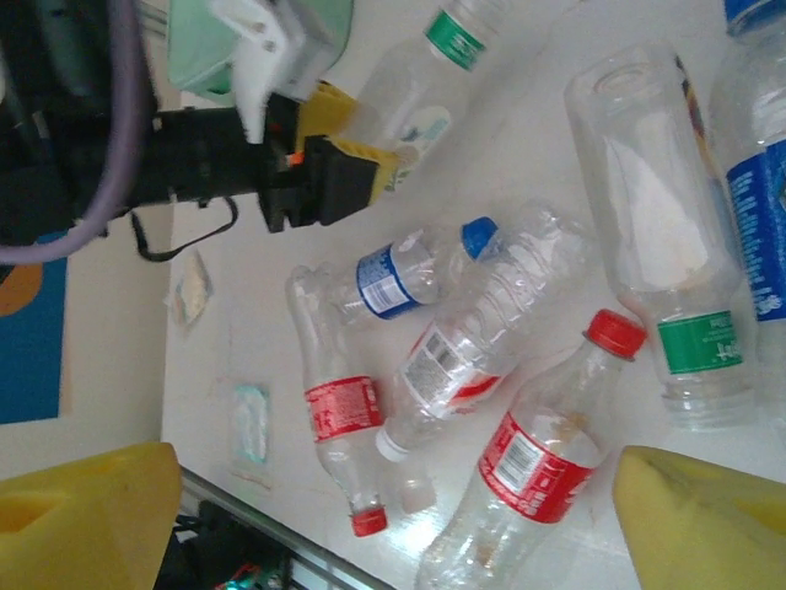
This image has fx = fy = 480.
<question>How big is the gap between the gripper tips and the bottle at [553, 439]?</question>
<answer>20.8cm</answer>
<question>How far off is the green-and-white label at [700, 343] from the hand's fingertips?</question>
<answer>20.9cm</answer>
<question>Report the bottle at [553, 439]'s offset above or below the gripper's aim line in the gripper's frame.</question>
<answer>down by 12.4cm</answer>
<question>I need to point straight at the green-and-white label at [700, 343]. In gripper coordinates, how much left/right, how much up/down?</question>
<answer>right by 15.1cm, down by 5.6cm</answer>
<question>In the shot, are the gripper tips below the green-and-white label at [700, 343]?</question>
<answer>yes</answer>
